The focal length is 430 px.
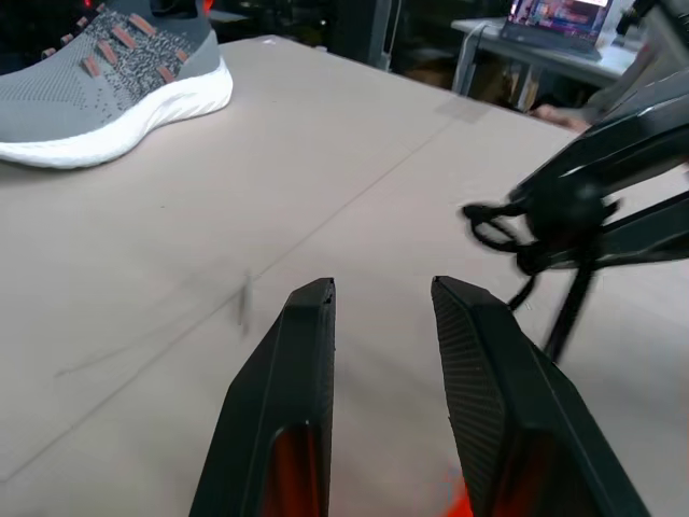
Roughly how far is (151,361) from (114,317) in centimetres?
3.7

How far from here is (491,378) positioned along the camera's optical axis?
6.8 cm

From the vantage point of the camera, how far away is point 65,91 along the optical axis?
0.320 m

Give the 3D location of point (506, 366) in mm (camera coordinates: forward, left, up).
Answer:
(69, -26, -18)

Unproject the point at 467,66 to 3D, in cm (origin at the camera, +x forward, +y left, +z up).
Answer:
(134.0, -39.2, 61.4)

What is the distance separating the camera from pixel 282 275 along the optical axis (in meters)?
0.273

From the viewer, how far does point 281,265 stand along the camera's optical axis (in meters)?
0.279

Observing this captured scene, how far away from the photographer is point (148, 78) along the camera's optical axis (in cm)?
36.2

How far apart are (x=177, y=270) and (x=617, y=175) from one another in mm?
234

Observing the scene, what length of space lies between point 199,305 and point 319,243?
9.7 centimetres

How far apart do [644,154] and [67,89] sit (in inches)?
14.75

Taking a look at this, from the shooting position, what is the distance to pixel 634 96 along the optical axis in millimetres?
100

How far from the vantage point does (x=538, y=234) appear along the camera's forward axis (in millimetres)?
91

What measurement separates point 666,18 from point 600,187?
0.226 feet

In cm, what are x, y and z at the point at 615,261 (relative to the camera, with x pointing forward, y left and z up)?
(9.4, -6.1, -0.1)

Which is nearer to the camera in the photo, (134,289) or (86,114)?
(134,289)

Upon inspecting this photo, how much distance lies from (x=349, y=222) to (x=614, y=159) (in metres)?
0.241

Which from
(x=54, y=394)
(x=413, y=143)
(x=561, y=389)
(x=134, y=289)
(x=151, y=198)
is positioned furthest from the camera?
(x=413, y=143)

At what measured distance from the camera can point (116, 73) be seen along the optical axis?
34.1 cm

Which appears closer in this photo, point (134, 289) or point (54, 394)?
point (54, 394)

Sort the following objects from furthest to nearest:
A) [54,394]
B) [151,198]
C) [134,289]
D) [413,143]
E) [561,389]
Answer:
[413,143] → [151,198] → [134,289] → [54,394] → [561,389]

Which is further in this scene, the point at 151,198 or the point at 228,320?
the point at 151,198

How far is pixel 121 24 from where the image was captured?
0.348m
